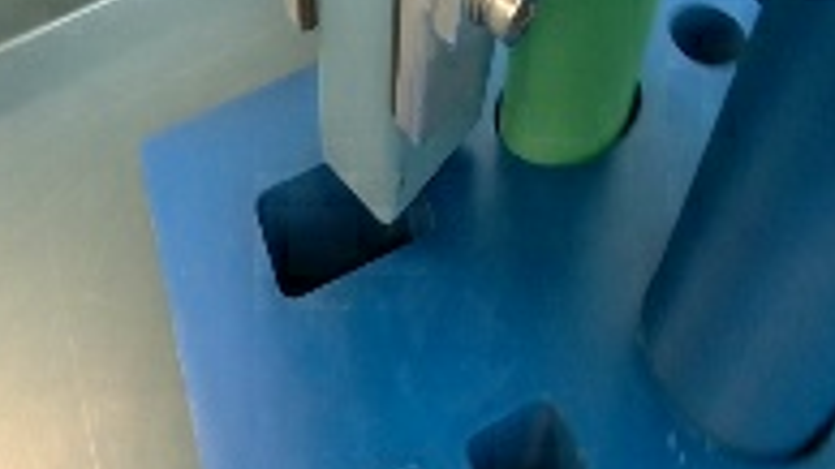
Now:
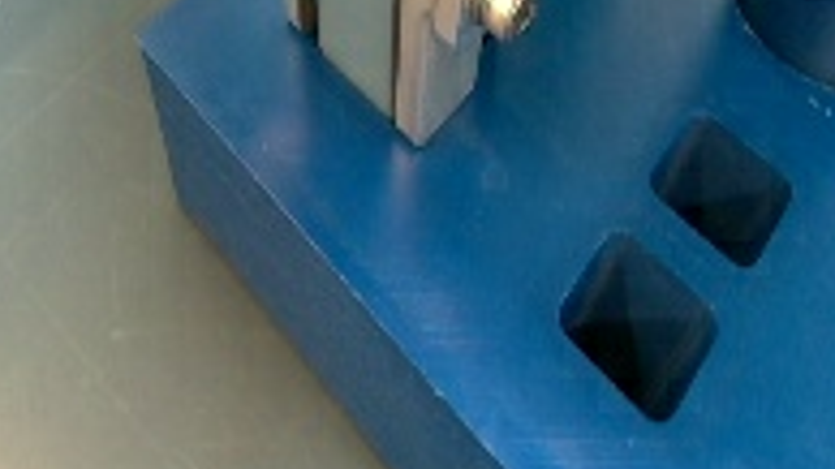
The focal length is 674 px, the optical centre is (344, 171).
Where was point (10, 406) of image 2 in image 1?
[7, 312]
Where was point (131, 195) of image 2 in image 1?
[135, 199]
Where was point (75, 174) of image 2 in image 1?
[107, 168]
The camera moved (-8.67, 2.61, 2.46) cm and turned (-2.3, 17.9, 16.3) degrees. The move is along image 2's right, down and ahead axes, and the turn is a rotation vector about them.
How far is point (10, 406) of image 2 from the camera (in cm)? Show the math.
In image 1: (7, 312)
Lens distortion: small, but non-square pixels can throw off triangulation
Depth by eye ~ 16.5 cm
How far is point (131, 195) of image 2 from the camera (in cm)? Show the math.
In image 1: (135, 199)
Lens distortion: small
Corrected for the turn = (135, 199) rotated by (2.3, -17.9, -16.3) degrees = (-110, 274)
Shift in x = -110 - 131 = -241 px
Pixels from centre = -110 - 344 = -454 px
Depth = (focal length * move right - pixels from centre * move ahead) / shift = (674 * (-8.67) - (-454) * 2.46) / (-241) = (-5843.58 - (-1116.84)) / (-241) = -4726.74 / (-241) = 19.6 cm
